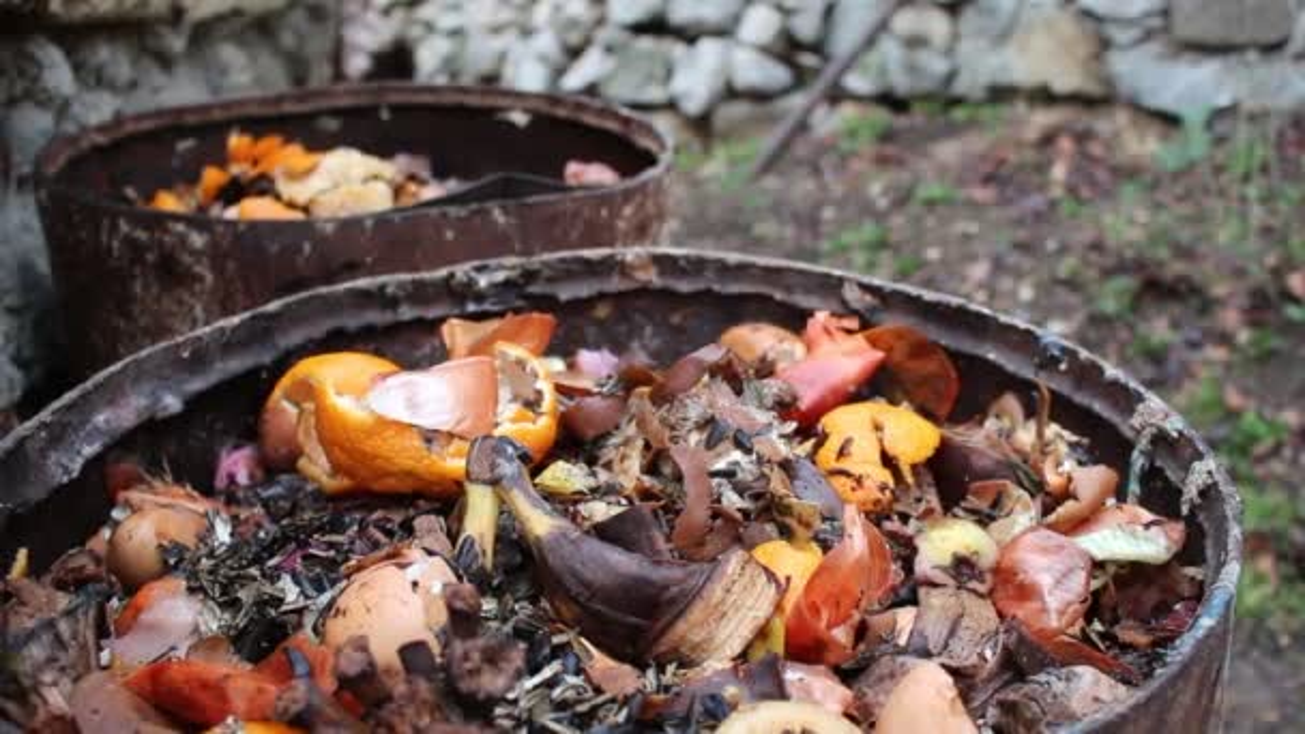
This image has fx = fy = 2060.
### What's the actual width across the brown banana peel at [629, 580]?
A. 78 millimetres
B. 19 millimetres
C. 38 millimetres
C

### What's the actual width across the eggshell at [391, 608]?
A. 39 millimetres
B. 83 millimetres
A

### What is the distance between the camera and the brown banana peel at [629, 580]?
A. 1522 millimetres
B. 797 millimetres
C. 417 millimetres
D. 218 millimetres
B

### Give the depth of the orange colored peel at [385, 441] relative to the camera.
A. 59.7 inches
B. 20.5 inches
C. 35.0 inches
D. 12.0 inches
C

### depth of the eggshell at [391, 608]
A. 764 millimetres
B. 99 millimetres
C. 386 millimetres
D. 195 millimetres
A

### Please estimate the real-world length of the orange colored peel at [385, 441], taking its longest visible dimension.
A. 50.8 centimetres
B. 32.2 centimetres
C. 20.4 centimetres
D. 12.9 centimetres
D

